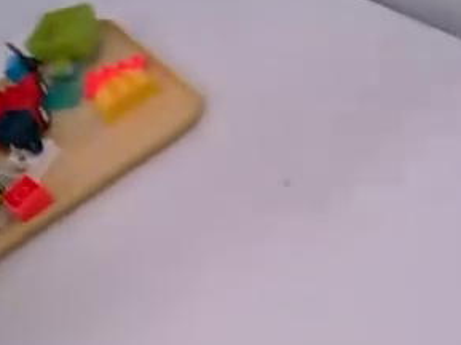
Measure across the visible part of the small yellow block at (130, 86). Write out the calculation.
Physical size ≈ 5.6 cm
Edges: (99, 109), (149, 73)
Size in the image = sqrt((149 - 99)^2 + (109 - 73)^2) = 62 px
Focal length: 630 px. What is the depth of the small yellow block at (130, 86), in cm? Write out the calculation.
Depth = focal length * physical size / size in the image = 630 * 5.6 / 62 = 56.9 cm
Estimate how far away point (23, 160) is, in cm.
57.2
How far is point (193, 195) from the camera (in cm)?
48.1
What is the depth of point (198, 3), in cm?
66.7
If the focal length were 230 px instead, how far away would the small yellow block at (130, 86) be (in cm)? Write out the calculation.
Depth = focal length * physical size / size in the image = 230 * 5.6 / 62 = 20.8 cm
